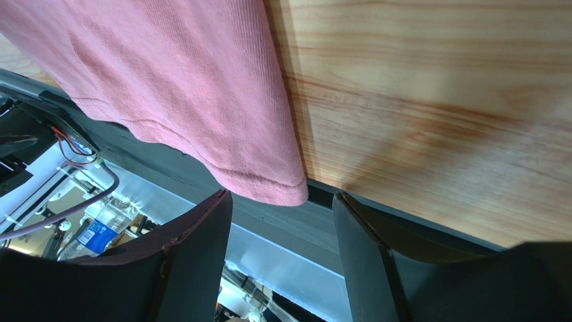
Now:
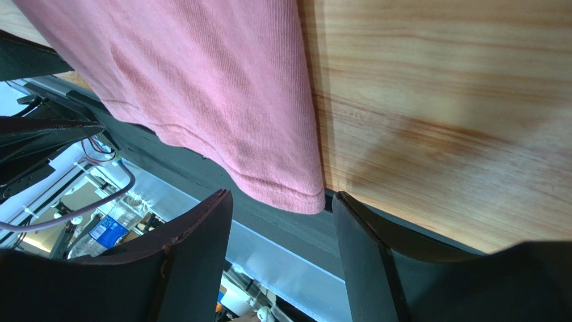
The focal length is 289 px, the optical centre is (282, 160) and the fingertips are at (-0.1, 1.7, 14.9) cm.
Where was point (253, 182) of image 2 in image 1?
[232, 176]
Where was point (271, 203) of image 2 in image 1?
[251, 197]
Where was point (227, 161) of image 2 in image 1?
[203, 154]
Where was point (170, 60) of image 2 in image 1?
[134, 49]
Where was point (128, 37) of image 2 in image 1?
[86, 25]
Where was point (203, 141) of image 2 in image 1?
[179, 136]
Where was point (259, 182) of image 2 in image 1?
[238, 175]
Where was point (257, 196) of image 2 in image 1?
[237, 190]
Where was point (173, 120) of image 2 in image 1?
[146, 115]
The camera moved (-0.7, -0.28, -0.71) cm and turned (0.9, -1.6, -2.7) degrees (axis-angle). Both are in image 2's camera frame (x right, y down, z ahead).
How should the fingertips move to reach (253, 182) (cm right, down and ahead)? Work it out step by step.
Same point in image 1: (232, 176)
Lens distortion: small
Corrected for the turn = (232, 176) rotated by (-0.9, 1.6, 2.7) degrees = (239, 178)
Disparity in x = 239 - 253 = -14 px
Pixels from centre = 239 - 282 = -43 px
Depth = (focal length * move right - pixels from centre * move ahead) / disparity = (289 * (-0.7) - (-43) * (-0.71)) / (-14) = (-202.3 - 30.53) / (-14) = -232.83 / (-14) = 16.6 cm
Right of the camera = (x - centre x) * depth / focal length = (253 - 282) * 16.6 / 289 = -1.7 cm
Down from the camera = (y - centre y) * depth / focal length = (182 - 160) * 16.6 / 289 = 1.3 cm
From the fingertips = (right, down, depth) - fingertips = (-1.7, 1.3, 16.6) - (-0.1, 1.7, 14.9) = (-1.6, -0.4, 1.7) cm
Is that point where the fingertips would close? maybe
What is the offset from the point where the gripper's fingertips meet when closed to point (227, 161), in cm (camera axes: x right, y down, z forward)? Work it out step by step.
Same point in image 1: (203, 154)
Lens distortion: small
Corrected for the turn = (203, 154) rotated by (-0.9, 1.6, 2.7) degrees = (212, 155)
Disparity in x = 212 - 227 = -15 px
Pixels from centre = 212 - 282 = -70 px
Depth = (focal length * move right - pixels from centre * move ahead) / disparity = (289 * (-0.7) - (-70) * (-0.71)) / (-15) = (-202.3 - 49.7) / (-15) = -252 / (-15) = 16.8 cm
Right of the camera = (x - centre x) * depth / focal length = (227 - 282) * 16.8 / 289 = -3.2 cm
Down from the camera = (y - centre y) * depth / focal length = (161 - 160) * 16.8 / 289 = 0.1 cm
From the fingertips = (right, down, depth) - fingertips = (-3.2, 0.1, 16.8) - (-0.1, 1.7, 14.9) = (-3.1, -1.6, 1.9) cm
Is that point where the fingertips would close? no
